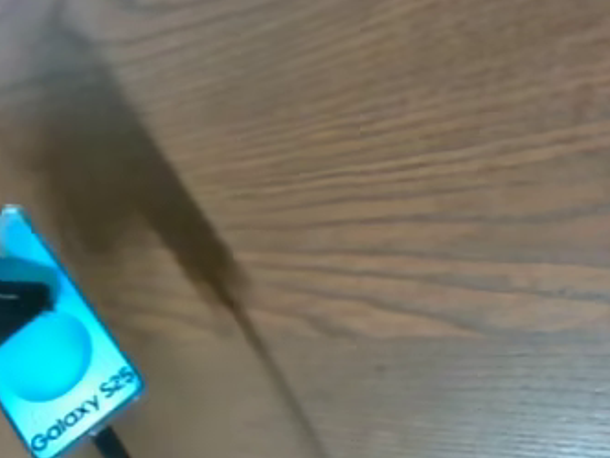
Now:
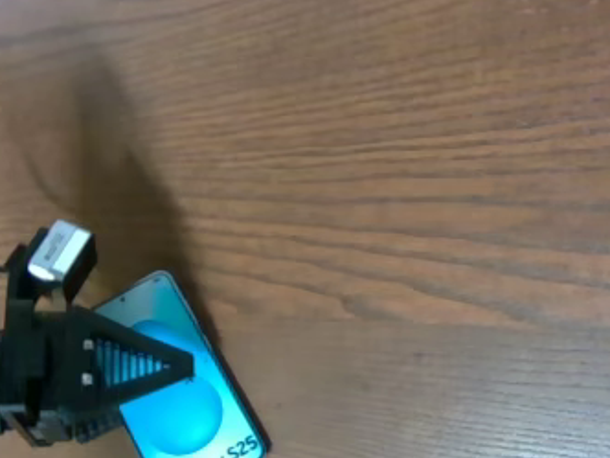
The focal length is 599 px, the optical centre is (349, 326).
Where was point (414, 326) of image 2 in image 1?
[373, 341]
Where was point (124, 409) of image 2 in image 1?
moved
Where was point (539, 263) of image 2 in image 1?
[480, 275]
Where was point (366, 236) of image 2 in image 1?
[324, 258]
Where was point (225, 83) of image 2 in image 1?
[189, 121]
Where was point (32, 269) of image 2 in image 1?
moved
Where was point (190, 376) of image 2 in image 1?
moved
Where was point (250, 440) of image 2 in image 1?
moved
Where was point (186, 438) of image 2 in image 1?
moved
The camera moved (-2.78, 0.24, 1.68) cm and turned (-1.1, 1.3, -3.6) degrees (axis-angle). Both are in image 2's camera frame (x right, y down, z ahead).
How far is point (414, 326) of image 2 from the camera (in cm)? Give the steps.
In image 1: (373, 341)
Lens distortion: small
Without the rotation = (373, 341) rotated by (1.1, -1.3, 3.6) degrees = (359, 331)
Parallax in x = 359 − 414 = -55 px
Pixels from centre = 359 − 349 = 10 px
Depth = (focal length × move right − pixels from centre × move ahead) ÷ parallax = (599 × (-2.78) − 10 × 1.68) ÷ (-55) = (-1665.22 − 16.8) ÷ (-55) = -1682.02 ÷ (-55) = 30.6 cm
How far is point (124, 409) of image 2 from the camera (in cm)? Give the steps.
In image 1: it moved, so can't triangulate
Depth ≈ 37.4 cm
